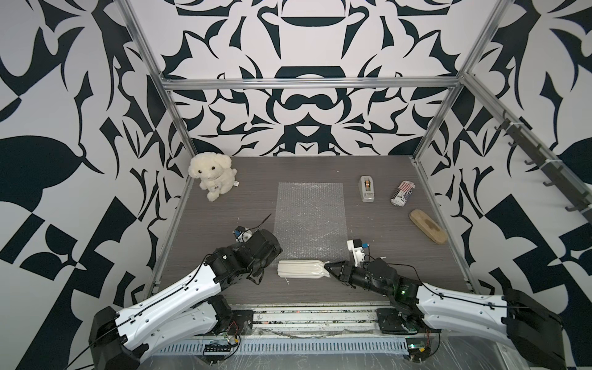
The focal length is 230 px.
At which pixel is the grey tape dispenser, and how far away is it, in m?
(367, 184), 1.055 m
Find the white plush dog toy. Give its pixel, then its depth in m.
(218, 176), 0.992 m
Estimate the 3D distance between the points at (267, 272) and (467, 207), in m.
0.815
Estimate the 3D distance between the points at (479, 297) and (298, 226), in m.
0.608
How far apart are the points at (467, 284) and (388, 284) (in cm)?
44.2
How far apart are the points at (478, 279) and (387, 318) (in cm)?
41.3
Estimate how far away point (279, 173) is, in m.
1.268
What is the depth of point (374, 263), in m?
0.634
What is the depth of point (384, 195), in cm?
105.7
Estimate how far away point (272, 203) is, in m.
1.051
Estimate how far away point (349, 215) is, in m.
1.010
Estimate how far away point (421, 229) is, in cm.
95.8
